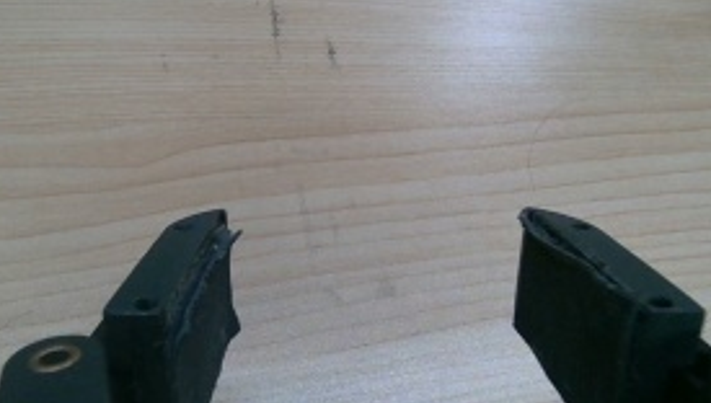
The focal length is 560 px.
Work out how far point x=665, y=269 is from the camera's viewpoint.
Approx. 19.3 centimeters.
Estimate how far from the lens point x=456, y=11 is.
Approx. 25.2 centimeters.
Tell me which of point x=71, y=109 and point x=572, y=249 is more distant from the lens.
Point x=71, y=109.
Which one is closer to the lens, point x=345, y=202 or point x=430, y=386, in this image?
Point x=430, y=386.
